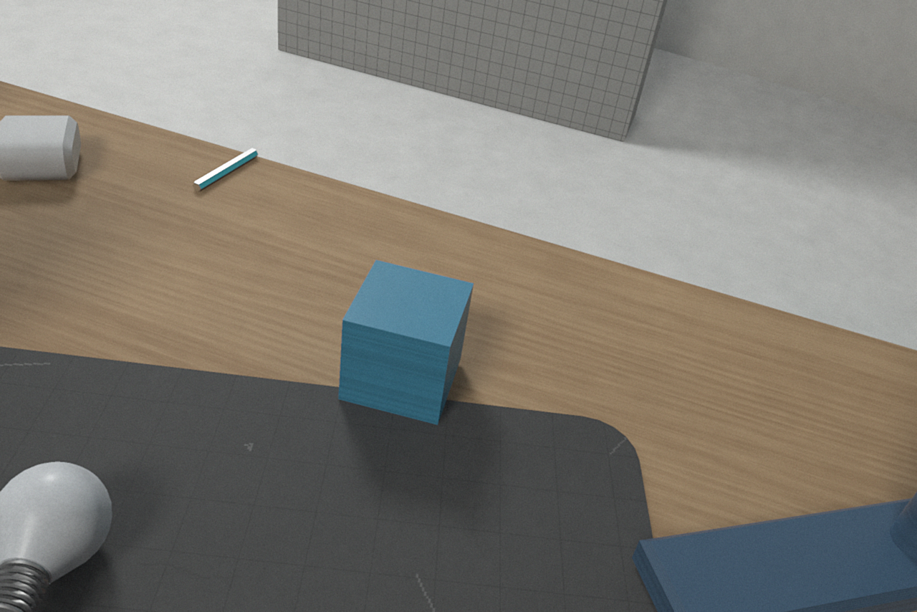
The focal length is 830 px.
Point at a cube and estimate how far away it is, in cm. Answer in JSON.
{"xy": [403, 341], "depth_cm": 24.7}
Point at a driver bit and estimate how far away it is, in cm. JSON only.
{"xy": [225, 170], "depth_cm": 36.6}
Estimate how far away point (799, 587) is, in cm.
21.9
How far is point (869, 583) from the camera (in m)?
0.222
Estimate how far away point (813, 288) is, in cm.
152.5
